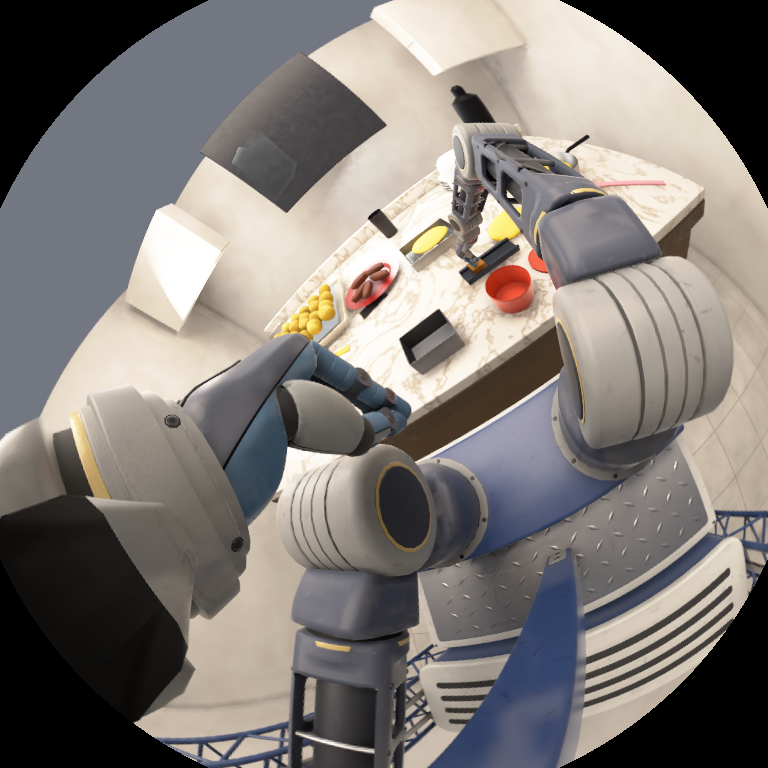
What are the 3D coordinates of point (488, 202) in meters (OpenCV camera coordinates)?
(0.506, -0.878, 0.939)

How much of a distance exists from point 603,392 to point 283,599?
2136mm

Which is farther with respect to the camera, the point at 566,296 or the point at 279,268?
the point at 279,268

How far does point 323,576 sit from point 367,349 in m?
0.934

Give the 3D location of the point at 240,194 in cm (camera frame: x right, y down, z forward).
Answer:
(-126.4, -166.9, 154.7)

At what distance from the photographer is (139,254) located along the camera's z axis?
110.4 centimetres

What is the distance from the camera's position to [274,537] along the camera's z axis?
1594 mm

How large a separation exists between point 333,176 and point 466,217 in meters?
1.947

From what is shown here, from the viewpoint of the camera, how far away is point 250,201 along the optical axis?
1630mm

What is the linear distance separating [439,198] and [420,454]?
1.480 m

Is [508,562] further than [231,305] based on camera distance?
No

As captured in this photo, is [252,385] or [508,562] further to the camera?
[508,562]

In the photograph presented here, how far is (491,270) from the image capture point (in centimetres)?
77.9

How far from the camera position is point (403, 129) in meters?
1.408

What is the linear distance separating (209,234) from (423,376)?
187.9cm

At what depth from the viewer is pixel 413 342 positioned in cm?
85.4

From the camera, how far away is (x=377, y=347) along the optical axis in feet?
3.304

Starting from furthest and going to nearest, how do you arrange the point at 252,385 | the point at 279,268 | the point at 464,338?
the point at 279,268 → the point at 464,338 → the point at 252,385

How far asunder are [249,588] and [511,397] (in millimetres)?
1979

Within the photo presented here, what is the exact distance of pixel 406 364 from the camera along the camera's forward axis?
34.07 inches

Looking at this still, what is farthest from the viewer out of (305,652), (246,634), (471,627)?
(246,634)

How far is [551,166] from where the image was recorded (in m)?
0.162

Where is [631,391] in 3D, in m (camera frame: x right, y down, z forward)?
(0.124, 0.004, 0.084)
